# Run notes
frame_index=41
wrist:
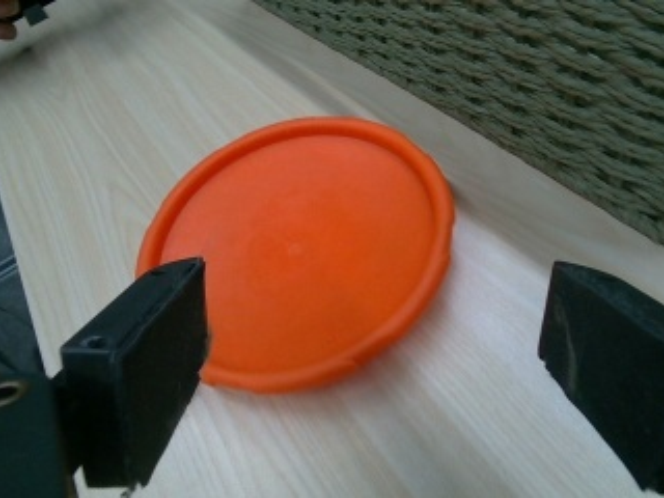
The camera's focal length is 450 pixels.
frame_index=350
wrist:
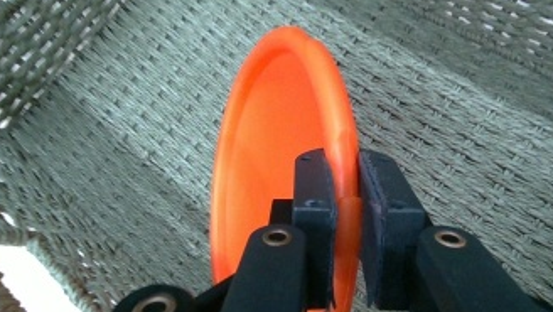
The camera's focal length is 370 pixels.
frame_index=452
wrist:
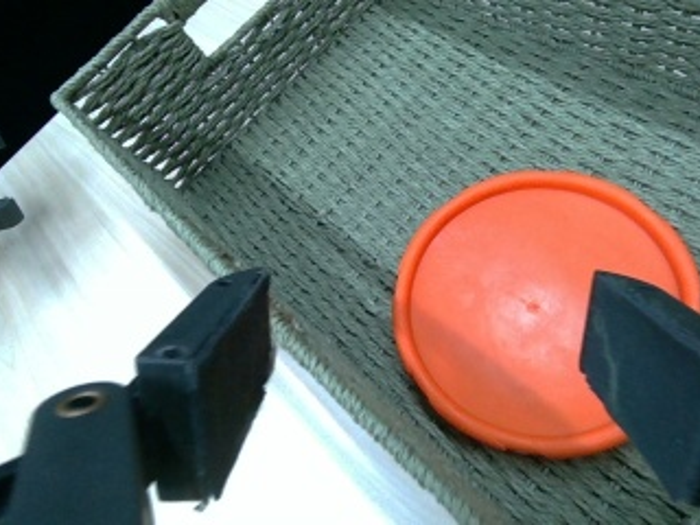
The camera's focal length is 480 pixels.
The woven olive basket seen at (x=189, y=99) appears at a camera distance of 13 inches.
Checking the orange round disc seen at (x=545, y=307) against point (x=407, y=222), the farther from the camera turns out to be point (x=407, y=222).
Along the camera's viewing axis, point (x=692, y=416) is 3 inches out.
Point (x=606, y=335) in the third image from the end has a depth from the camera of 3 inches.
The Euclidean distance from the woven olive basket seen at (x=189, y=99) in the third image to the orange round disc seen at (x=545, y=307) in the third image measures 11 inches.
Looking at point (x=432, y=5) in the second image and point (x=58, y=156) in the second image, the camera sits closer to point (x=432, y=5) in the second image.
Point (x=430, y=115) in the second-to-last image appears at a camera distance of 9 inches.
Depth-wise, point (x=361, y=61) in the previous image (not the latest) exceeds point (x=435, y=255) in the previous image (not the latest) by 7 inches.
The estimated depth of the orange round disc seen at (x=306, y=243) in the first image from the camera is 9 inches.
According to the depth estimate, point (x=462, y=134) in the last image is 13 inches from the camera.
